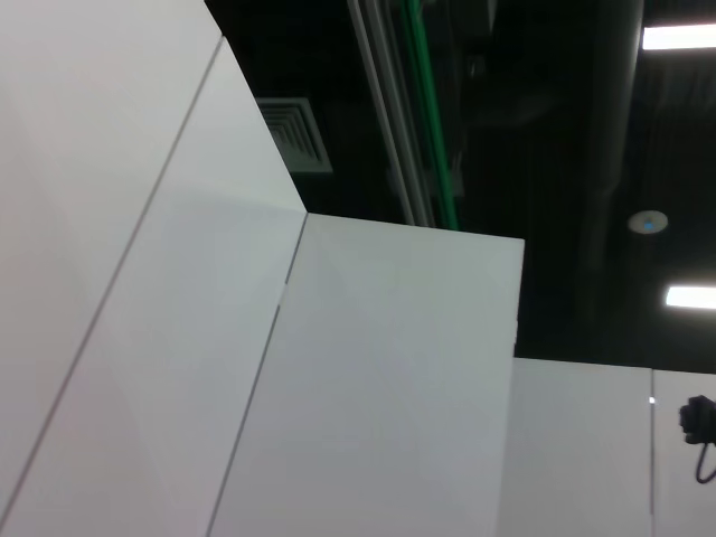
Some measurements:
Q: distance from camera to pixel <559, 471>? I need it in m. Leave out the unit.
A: 1.565
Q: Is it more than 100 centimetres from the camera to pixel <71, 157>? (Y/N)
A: N
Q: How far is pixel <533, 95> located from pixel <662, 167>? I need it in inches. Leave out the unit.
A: 41.4
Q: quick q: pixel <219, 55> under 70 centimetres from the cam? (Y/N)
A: N
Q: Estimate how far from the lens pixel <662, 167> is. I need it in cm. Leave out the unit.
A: 360.6
